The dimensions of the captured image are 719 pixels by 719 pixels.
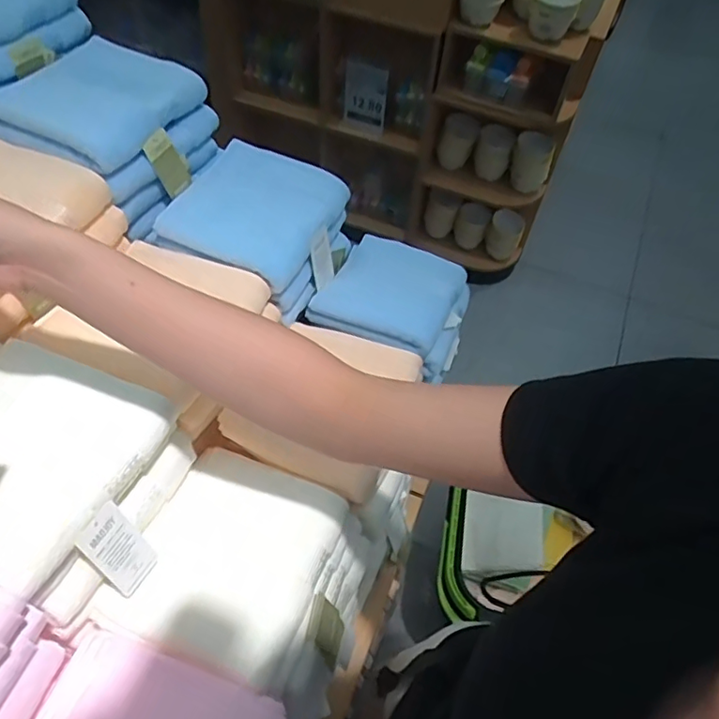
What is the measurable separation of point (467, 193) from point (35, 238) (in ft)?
5.481

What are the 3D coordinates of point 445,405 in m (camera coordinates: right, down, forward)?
(0.056, 0.030, 0.368)

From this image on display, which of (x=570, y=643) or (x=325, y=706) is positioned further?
(x=325, y=706)

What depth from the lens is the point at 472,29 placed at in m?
1.499

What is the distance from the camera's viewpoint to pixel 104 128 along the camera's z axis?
0.585 meters

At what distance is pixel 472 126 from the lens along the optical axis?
171.2 cm

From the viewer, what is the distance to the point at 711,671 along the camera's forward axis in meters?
0.206

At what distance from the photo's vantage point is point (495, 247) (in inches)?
83.61

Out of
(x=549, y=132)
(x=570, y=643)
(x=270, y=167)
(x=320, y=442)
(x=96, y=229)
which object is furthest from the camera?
(x=549, y=132)

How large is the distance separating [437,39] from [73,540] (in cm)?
147.3

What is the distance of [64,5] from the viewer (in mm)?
659

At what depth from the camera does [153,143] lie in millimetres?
620

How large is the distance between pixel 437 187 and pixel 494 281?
1.436 feet

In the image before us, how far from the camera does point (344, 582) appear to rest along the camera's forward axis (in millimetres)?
585

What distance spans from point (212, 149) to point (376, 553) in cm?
55.4

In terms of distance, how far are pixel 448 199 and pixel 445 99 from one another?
0.362m

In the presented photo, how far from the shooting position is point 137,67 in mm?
655

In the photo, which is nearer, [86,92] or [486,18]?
[86,92]

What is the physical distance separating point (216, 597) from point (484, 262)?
1857 millimetres

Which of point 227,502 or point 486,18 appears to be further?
point 486,18

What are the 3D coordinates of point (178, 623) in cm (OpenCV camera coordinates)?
(-14.7, 21.5, 46.1)

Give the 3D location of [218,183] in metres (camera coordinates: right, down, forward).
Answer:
(-0.169, -0.210, 0.676)

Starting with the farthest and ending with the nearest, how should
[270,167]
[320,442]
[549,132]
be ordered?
[549,132] > [270,167] > [320,442]
